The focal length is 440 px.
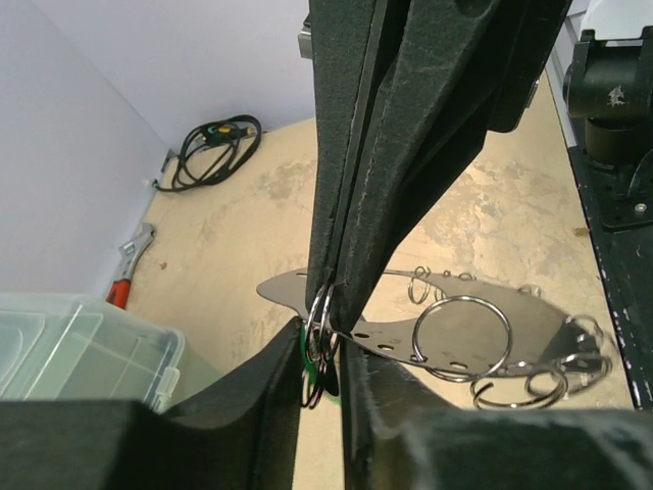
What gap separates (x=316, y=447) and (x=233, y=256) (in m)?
0.32

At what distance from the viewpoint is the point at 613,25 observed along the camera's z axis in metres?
0.35

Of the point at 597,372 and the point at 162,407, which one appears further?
the point at 162,407

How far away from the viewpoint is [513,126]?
0.452 ft

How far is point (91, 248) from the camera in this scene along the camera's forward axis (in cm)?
76.3

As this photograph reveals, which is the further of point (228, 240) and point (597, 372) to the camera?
point (228, 240)

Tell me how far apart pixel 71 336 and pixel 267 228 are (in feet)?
1.10

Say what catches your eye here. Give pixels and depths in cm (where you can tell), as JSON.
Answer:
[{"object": "green-headed key", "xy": [304, 347], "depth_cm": 11.6}, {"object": "red-handled wrench", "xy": [130, 272], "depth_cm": 73.6}, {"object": "keyring", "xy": [322, 317]}, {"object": "black coiled cable", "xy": [212, 153]}]

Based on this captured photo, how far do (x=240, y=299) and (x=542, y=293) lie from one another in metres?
0.37

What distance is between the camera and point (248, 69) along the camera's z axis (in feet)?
2.58

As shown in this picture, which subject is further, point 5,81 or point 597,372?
point 5,81

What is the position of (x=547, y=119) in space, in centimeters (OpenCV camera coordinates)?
(28.2, -15.9, 54.1)

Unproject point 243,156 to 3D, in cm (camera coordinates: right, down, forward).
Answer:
(-14.7, -15.7, 79.0)

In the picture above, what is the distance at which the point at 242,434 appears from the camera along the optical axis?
0.178ft

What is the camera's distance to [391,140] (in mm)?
94

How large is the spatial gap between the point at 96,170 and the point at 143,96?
18.2 centimetres

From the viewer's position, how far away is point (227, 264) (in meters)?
0.65

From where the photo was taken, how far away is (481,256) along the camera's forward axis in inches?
18.49
